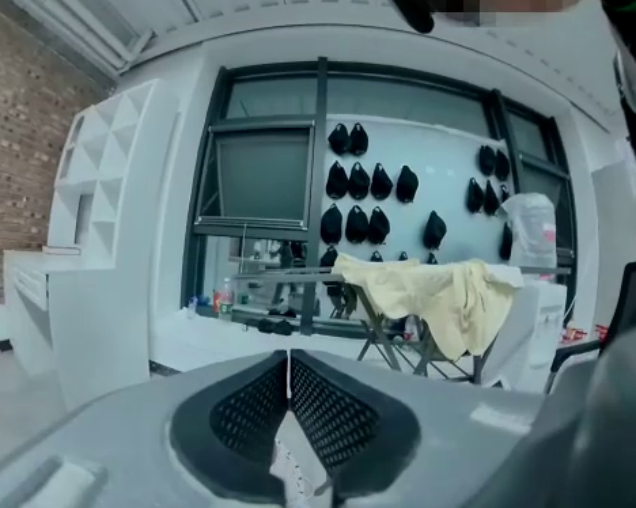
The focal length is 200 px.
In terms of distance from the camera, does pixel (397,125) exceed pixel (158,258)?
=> yes
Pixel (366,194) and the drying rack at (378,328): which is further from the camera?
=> Pixel (366,194) is deeper.
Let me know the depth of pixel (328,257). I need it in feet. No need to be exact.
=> That's 5 feet.
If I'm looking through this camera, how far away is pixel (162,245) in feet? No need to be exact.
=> It's roughly 4 feet from the lens.
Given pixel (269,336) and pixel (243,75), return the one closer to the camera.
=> The nearer one is pixel (269,336).
